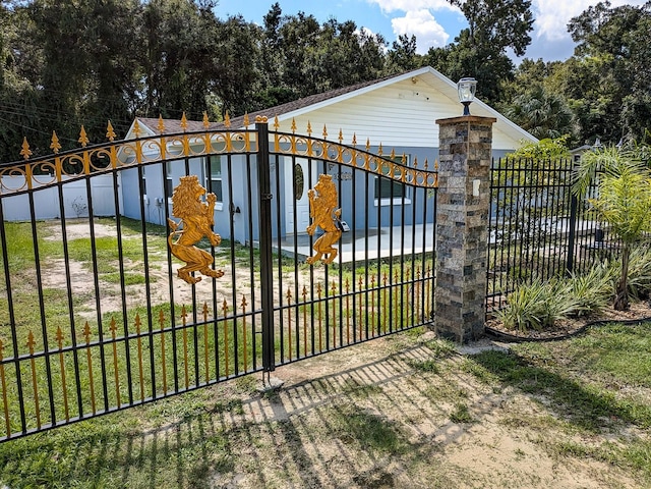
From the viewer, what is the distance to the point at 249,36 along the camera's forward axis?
2512cm

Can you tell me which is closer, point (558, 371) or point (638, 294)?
point (558, 371)

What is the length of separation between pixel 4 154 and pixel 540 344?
22883mm

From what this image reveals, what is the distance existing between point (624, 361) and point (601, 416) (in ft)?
4.04

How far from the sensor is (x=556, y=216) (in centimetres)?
643

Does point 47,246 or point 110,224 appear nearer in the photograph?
point 47,246

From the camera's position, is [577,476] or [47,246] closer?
[577,476]

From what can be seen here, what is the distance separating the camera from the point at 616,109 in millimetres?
24922

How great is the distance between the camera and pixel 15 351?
282 cm

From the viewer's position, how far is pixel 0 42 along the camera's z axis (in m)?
17.1

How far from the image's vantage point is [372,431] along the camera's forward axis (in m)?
3.19

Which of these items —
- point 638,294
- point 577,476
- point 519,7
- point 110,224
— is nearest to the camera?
point 577,476

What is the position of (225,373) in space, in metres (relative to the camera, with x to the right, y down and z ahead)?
(-0.88, 1.12, 3.91)

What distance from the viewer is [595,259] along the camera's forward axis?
275 inches

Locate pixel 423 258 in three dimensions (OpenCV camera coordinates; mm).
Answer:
(1008, 141, 4594)

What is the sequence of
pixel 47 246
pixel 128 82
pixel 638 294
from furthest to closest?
pixel 128 82
pixel 47 246
pixel 638 294

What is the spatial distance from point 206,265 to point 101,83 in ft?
76.7

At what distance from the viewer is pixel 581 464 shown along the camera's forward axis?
2.83 m

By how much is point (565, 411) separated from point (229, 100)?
85.6 ft

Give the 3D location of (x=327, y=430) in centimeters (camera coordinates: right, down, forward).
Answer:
(1, 133, 320)

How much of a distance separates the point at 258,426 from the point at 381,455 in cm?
91

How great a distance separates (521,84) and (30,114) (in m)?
32.1

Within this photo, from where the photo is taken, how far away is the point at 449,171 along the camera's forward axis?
4.70 meters
